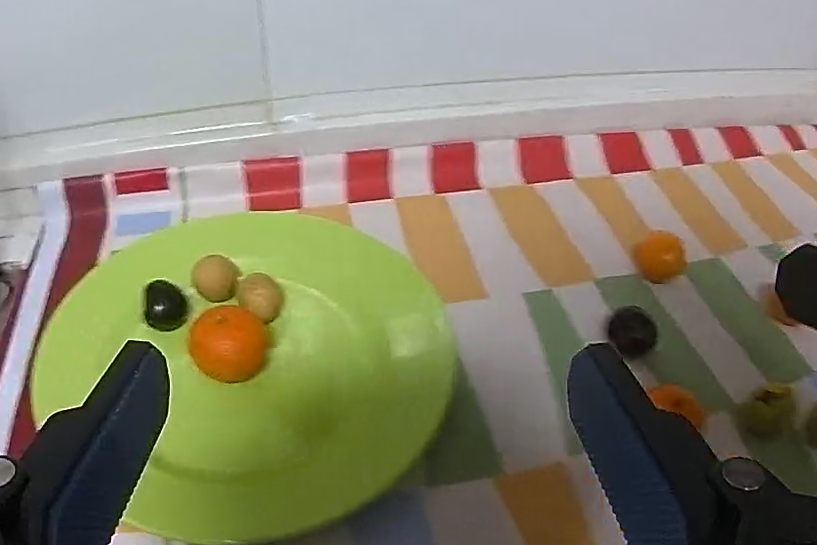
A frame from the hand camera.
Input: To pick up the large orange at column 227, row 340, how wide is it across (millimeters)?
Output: 40
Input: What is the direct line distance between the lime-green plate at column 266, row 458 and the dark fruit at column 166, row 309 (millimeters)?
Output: 101
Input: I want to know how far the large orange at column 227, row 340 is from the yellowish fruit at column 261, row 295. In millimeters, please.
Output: 42
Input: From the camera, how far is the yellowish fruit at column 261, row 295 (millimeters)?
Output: 323
